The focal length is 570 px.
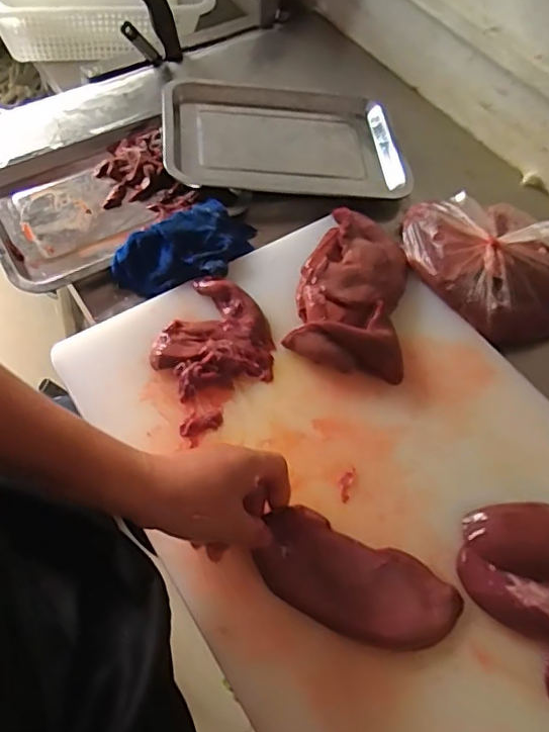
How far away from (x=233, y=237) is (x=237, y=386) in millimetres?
187

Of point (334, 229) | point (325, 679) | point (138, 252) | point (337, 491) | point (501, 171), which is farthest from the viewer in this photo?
point (501, 171)

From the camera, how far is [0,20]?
0.775 metres

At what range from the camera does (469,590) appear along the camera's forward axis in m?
0.507

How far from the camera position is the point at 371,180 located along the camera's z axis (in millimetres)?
757

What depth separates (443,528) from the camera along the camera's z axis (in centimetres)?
53.3

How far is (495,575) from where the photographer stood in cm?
51.0

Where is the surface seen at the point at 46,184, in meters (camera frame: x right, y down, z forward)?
(-0.285, -0.226, 0.650)

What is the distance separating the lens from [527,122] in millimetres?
778

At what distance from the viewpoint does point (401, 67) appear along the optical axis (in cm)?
88.5

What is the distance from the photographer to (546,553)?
52.3cm

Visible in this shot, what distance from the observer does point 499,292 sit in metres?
0.634

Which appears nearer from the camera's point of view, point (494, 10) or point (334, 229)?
point (334, 229)

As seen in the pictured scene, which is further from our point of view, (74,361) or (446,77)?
(446,77)

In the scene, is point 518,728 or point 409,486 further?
point 409,486

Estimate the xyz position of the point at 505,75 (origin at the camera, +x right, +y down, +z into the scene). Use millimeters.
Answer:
(278, -368, 772)

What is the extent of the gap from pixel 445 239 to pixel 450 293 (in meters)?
0.060

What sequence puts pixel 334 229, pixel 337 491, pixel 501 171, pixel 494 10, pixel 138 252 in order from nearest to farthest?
pixel 337 491, pixel 138 252, pixel 334 229, pixel 494 10, pixel 501 171

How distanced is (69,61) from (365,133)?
1.704 ft

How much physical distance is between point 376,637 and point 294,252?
0.380 meters

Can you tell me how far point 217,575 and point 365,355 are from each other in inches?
9.87

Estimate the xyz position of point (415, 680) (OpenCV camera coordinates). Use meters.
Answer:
(0.097, 0.235, 0.467)
